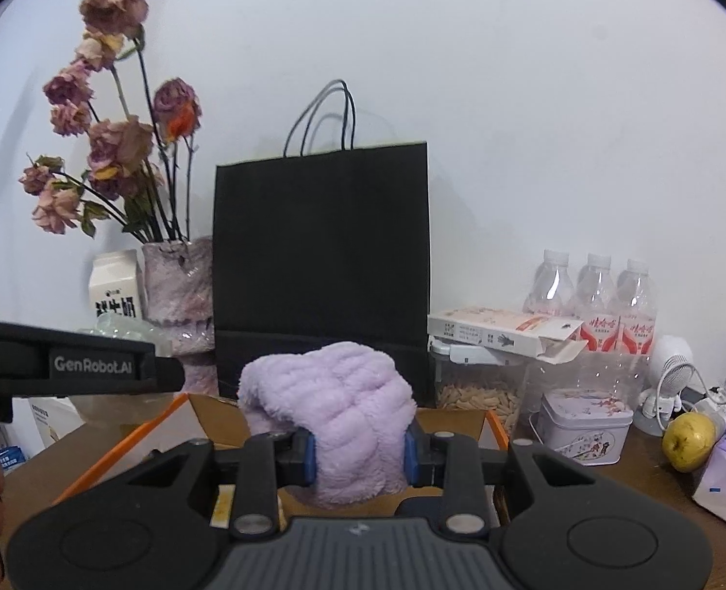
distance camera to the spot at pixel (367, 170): 346 mm
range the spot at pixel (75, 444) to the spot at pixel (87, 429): 43 mm
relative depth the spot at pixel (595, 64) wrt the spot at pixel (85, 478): 167 mm
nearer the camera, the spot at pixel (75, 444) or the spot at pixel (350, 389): The spot at pixel (350, 389)
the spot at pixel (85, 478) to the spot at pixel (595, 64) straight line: 741 mm
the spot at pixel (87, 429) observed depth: 376 mm
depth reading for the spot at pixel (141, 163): 347 mm
